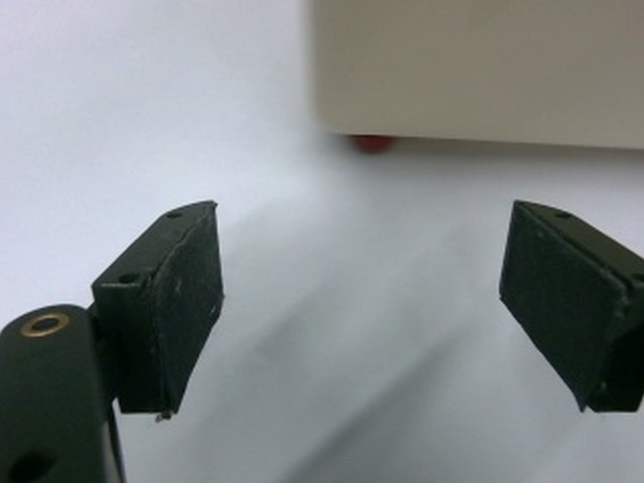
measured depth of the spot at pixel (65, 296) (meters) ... 0.131
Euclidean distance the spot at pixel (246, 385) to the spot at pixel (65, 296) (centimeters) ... 6.1
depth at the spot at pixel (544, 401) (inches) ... 4.7
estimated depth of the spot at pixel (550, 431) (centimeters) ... 11.6
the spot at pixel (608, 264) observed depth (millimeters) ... 76
